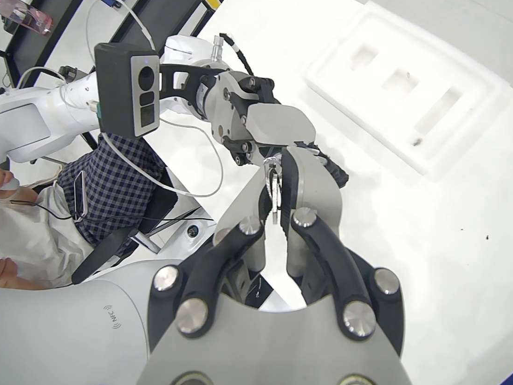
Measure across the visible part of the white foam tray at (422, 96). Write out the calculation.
Actual size ≈ 21.5 cm
Edges: (369, 133), (442, 40)
Apparent size = √((442 − 369)² + (133 − 40)²) = 118 px
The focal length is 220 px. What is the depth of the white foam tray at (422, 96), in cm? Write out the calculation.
Distance from the camera = focal length × actual size / apparent size = 220 × 21.5 / 118 = 40.1 cm
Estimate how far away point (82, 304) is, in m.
0.286
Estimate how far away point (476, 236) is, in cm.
37.4
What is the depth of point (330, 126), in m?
0.480
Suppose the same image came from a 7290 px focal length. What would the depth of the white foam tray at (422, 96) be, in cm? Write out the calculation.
Distance from the camera = focal length × actual size / apparent size = 7290 × 21.5 / 118 = 1328.3 cm
